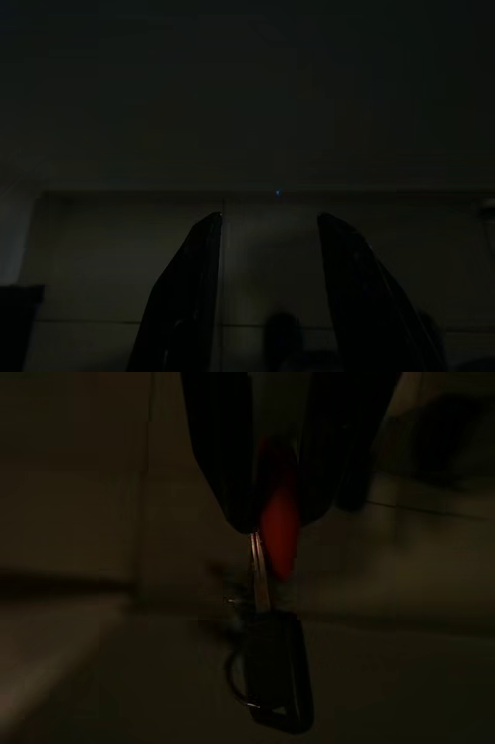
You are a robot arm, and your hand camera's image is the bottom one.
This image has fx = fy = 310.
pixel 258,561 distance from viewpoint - 9.5 centimetres
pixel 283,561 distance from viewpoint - 8.9 centimetres
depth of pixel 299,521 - 8.6 centimetres
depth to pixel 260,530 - 8.5 centimetres
